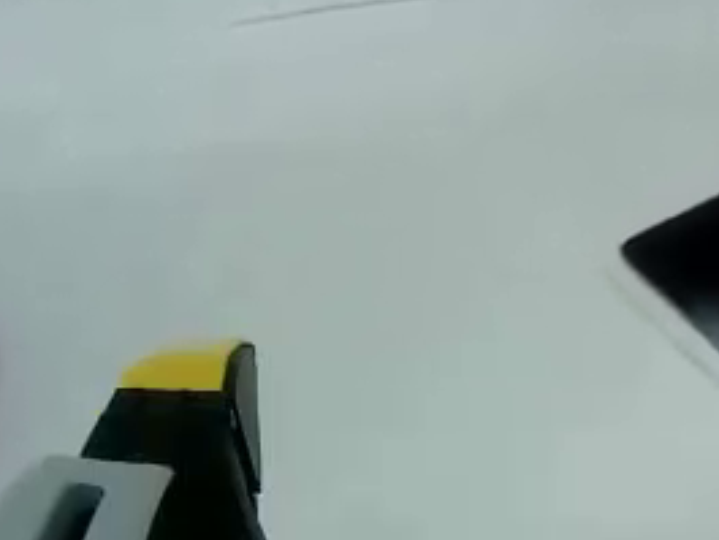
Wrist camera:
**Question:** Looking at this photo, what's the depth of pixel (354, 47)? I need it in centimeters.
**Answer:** 48.4 centimeters or so.

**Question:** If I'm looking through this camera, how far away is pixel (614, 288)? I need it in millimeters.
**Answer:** I'd estimate 270 millimeters.

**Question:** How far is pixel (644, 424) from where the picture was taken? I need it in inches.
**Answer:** Roughly 8.6 inches from the viewpoint.

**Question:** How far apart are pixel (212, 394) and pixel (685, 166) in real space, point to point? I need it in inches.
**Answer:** Best guess: 13.6 inches.

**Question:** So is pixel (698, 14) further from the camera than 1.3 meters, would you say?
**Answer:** No

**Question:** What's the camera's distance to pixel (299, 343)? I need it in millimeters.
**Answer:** Approximately 271 millimeters.

